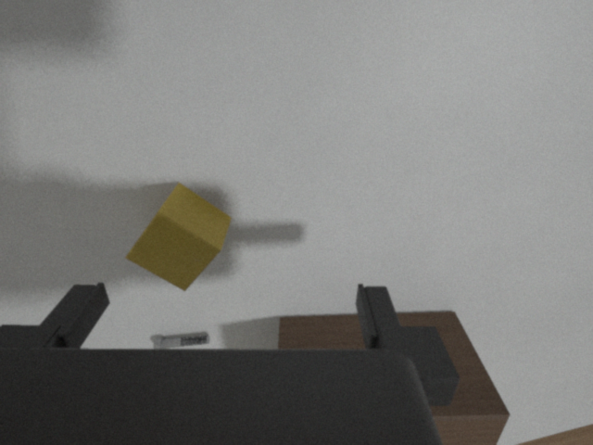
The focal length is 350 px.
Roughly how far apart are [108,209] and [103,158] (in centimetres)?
2.8

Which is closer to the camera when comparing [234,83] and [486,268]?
[234,83]

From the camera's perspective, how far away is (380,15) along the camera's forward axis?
140 mm

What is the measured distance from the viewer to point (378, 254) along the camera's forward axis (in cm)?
20.0

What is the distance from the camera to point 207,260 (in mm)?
162

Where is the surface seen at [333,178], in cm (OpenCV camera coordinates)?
(1.9, -2.2, 17.6)

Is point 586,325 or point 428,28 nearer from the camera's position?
point 428,28

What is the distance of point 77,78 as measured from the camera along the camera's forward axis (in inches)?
6.00

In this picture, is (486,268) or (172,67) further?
(486,268)

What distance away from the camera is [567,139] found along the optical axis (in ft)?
0.545

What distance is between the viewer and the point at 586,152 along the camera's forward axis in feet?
0.556

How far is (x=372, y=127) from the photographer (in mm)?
163

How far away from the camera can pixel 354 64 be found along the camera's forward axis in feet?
0.491

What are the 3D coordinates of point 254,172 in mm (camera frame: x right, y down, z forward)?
(-21, -25, 175)

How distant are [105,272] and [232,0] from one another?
16.2 cm

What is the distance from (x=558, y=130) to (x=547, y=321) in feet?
0.432

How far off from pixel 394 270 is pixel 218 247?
0.106 m
